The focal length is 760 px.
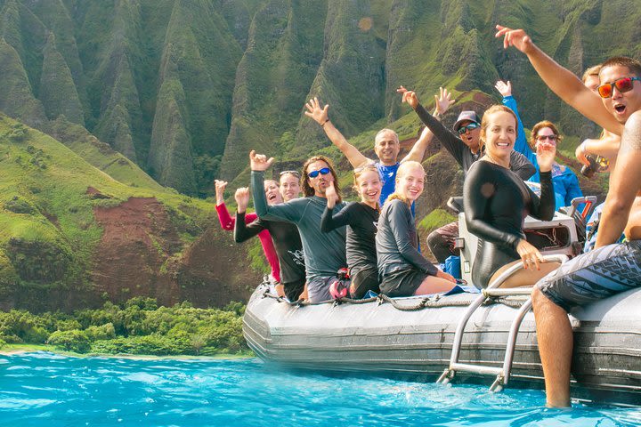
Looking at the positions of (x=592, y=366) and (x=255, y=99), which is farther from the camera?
(x=255, y=99)

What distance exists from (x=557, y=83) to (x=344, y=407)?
281 cm

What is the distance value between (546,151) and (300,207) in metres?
2.65

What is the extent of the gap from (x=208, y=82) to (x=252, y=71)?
4.21 metres

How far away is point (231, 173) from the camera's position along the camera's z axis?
58.9 meters

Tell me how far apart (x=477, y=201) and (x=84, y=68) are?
232ft

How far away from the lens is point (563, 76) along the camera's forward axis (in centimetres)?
504

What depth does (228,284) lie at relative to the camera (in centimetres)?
3175

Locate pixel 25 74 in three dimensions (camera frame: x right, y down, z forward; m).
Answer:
(-23.35, -11.02, 59.75)

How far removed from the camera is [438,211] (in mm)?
28375

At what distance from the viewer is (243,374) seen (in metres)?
8.33

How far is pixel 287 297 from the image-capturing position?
8.74 metres

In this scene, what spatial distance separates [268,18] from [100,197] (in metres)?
36.0

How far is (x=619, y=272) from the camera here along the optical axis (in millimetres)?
4523

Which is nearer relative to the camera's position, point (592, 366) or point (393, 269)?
point (592, 366)

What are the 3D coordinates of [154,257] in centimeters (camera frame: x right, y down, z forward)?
(-772, 205, 3509)

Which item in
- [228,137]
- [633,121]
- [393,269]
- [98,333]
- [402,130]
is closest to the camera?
[633,121]

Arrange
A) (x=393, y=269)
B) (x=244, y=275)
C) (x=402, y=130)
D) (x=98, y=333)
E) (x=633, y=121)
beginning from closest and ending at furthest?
(x=633, y=121)
(x=393, y=269)
(x=98, y=333)
(x=244, y=275)
(x=402, y=130)

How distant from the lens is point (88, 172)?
41188 mm

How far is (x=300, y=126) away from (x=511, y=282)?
52.2m

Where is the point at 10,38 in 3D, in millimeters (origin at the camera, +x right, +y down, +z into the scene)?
(-26528, -14958, 64562)

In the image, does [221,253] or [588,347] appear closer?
[588,347]

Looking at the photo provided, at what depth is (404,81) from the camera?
58031 mm
